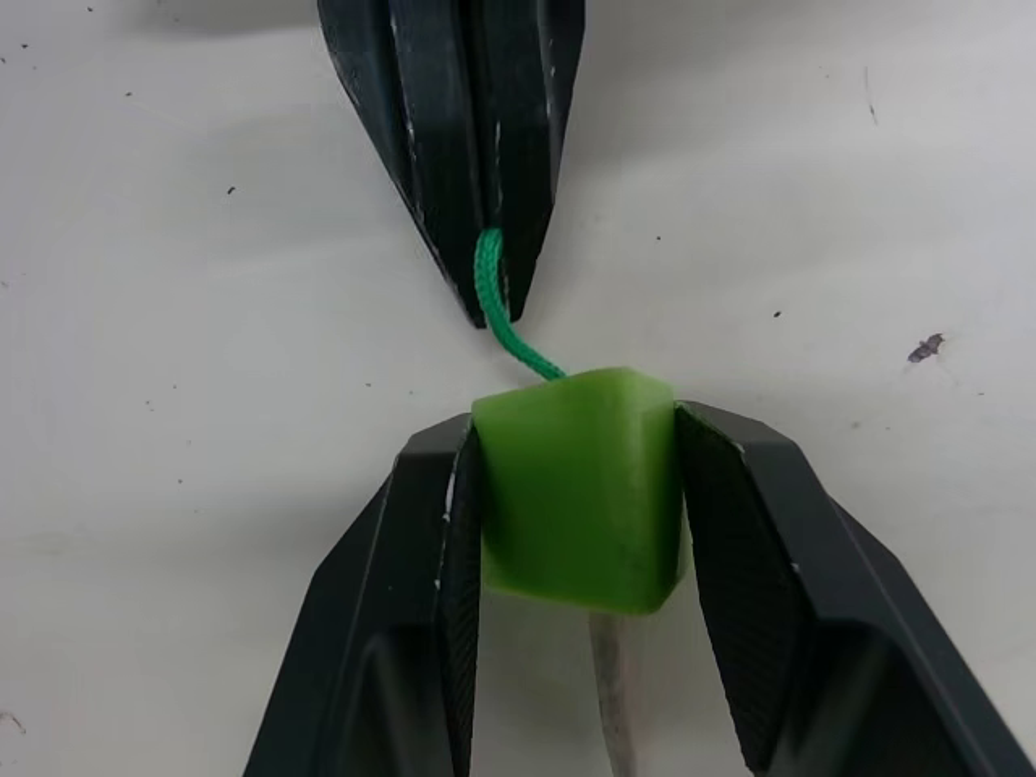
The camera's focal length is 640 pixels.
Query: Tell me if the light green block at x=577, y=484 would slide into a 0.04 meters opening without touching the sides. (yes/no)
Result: yes
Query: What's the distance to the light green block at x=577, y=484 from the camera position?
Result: The camera is 0.081 meters from the light green block at x=577, y=484.
